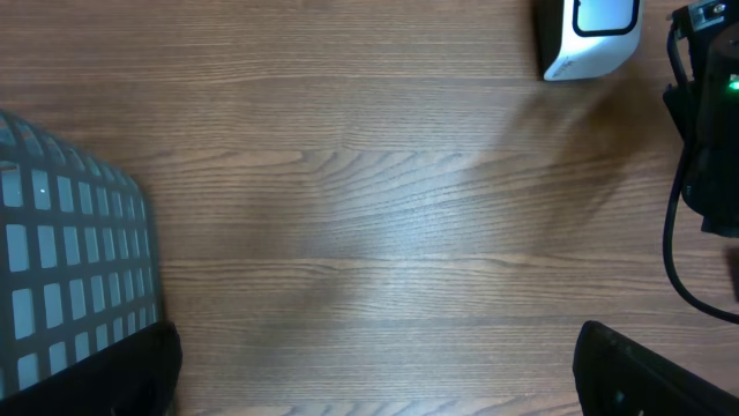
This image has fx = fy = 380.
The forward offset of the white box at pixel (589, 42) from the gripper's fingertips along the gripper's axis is 37 cm.
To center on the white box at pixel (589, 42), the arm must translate right.
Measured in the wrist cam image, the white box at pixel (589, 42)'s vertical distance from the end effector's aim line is 6 cm up.
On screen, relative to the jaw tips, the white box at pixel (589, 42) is higher.
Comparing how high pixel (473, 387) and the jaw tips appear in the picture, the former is lower.
